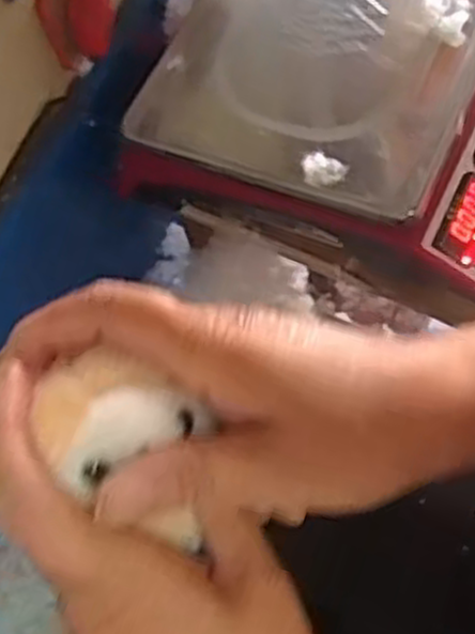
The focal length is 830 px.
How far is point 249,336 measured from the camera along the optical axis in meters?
0.256

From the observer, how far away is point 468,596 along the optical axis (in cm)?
40.6

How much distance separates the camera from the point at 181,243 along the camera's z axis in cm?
81.1

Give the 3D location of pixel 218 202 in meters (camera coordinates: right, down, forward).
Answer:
(-0.012, -0.084, 0.650)

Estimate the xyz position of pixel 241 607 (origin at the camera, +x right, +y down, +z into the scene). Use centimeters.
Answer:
(0.1, 8.6, 23.6)

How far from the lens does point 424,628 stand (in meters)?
0.427

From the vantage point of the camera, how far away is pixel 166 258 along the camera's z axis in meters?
0.811

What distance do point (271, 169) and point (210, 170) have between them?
0.160 feet

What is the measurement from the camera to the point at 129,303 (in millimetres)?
259

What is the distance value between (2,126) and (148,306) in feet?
1.189

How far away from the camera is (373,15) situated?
2.116ft

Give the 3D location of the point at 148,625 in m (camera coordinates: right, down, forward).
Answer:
(-0.026, 0.089, 0.234)

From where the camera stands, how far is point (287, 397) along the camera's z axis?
25.0 centimetres

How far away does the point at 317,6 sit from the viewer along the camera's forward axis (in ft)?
2.155
